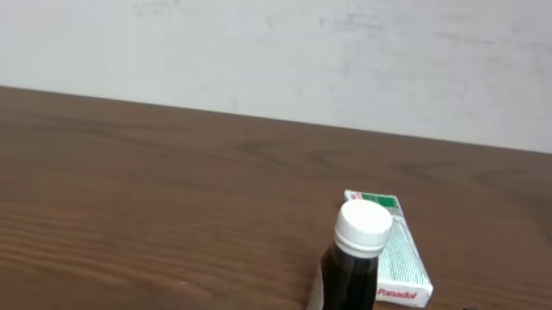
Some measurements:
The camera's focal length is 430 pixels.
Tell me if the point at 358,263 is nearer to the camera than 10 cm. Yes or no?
No

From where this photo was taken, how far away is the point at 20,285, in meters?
Its depth is about 0.297 m.

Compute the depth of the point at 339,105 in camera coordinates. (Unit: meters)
0.614 m or so.

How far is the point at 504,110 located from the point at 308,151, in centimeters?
I'd say 28.0 cm.

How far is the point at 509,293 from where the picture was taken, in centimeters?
It's 36.8 cm away.

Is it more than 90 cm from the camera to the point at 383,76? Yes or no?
No

